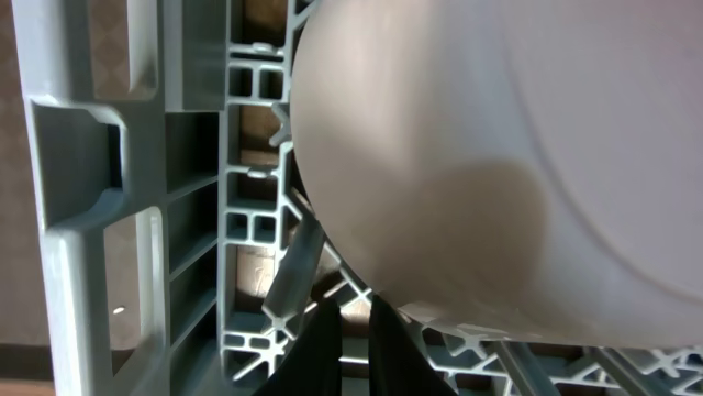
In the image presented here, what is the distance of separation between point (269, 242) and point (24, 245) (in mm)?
140

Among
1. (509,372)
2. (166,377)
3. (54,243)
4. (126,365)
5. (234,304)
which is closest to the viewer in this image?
(54,243)

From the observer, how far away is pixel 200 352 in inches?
7.00

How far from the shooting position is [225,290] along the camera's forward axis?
0.598 feet

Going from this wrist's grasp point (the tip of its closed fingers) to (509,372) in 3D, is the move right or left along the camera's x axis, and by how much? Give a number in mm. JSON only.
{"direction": "right", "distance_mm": 78}

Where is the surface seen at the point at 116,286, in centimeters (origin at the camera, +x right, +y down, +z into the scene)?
(-12.9, 5.0, 19.8)

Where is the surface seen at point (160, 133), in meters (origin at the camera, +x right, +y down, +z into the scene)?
(-0.063, -0.021, 0.119)

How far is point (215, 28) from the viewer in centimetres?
13.8

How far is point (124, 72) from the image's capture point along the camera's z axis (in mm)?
170

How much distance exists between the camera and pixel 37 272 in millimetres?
197

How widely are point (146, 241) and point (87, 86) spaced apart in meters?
0.061

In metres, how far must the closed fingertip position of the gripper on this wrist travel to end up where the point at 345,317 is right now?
0.106

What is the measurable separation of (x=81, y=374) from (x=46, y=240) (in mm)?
39

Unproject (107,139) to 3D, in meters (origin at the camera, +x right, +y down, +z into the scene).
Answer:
(-0.070, -0.017, 0.102)

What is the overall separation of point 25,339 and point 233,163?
0.565 ft

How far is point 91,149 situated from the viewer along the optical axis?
3.80 inches

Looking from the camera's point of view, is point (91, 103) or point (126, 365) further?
point (126, 365)

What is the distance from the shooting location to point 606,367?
7.04 inches

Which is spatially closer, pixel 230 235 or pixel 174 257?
pixel 174 257

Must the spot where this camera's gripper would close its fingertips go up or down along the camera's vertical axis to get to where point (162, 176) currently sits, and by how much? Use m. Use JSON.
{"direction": "up", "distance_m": 0.042}

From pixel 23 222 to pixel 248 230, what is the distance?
0.127 metres

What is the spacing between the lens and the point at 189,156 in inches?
6.26

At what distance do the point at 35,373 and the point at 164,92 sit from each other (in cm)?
20.9

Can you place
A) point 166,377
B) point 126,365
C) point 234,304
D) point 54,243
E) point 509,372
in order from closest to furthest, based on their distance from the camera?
point 54,243 < point 126,365 < point 166,377 < point 509,372 < point 234,304

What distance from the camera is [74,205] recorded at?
9.2 cm

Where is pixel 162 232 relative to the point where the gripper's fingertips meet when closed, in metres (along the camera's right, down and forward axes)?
(-0.067, -0.022, 0.032)

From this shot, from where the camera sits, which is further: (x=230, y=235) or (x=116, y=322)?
(x=116, y=322)
